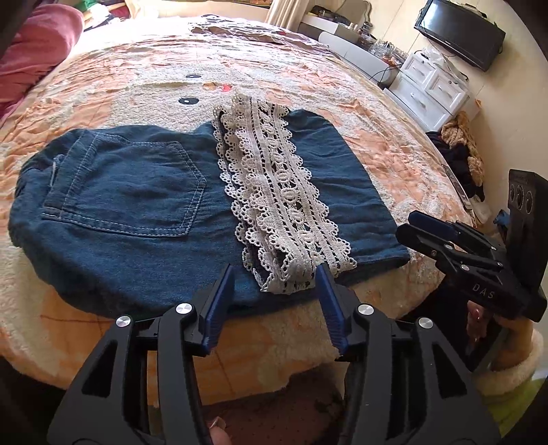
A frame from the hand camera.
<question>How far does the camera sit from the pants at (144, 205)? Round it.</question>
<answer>5 inches</answer>
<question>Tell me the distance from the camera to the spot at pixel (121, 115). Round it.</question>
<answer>8 inches</answer>
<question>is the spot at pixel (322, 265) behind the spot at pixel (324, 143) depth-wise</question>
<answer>nope</answer>
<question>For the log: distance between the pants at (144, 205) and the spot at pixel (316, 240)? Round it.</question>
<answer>5 inches</answer>
